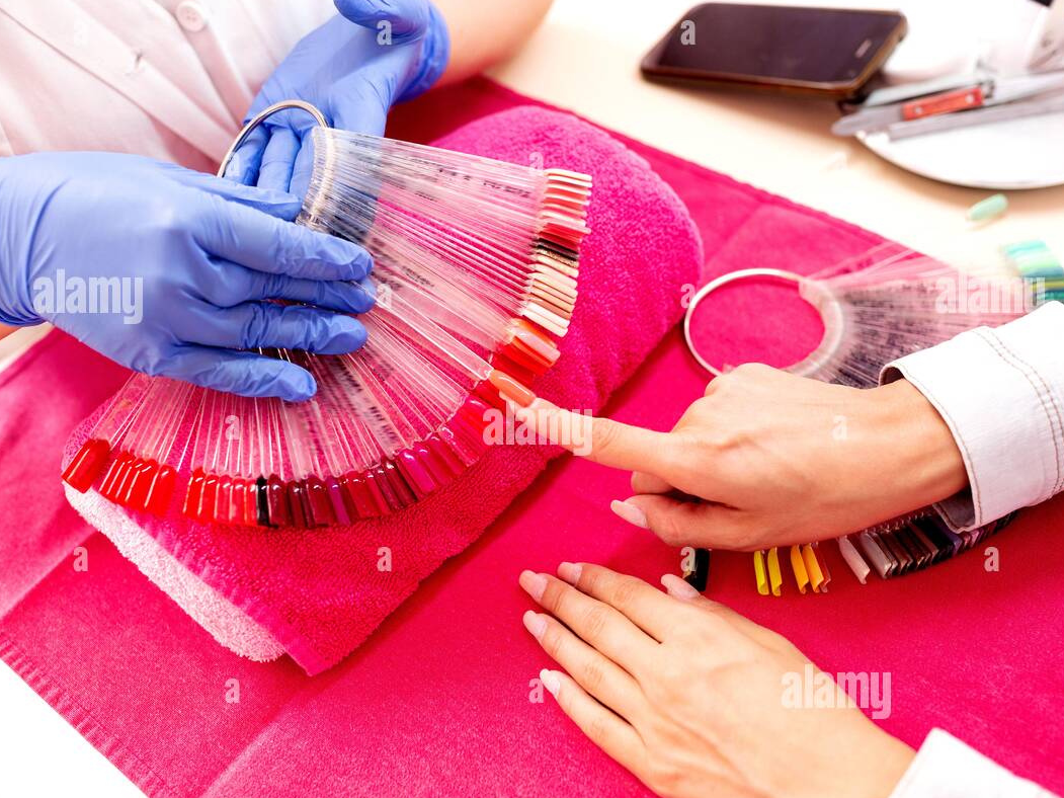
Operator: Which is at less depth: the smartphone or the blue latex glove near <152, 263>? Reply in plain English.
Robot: It's the blue latex glove.
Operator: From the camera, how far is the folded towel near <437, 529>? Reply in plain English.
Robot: Maybe 0.580m.
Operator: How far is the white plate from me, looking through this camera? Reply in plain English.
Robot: Looks like 0.718m.
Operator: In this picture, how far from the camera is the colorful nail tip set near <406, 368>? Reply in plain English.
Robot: Roughly 0.567m.
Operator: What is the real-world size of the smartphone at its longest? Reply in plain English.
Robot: It comes to about 0.158m.
